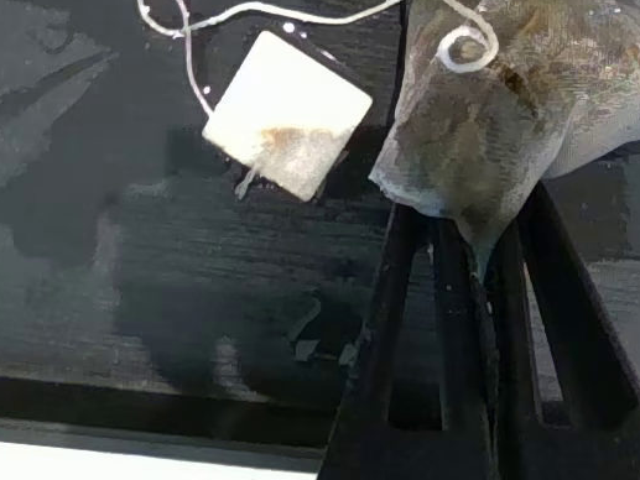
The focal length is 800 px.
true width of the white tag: 0.02 metres
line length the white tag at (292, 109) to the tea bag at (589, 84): 0.05 metres
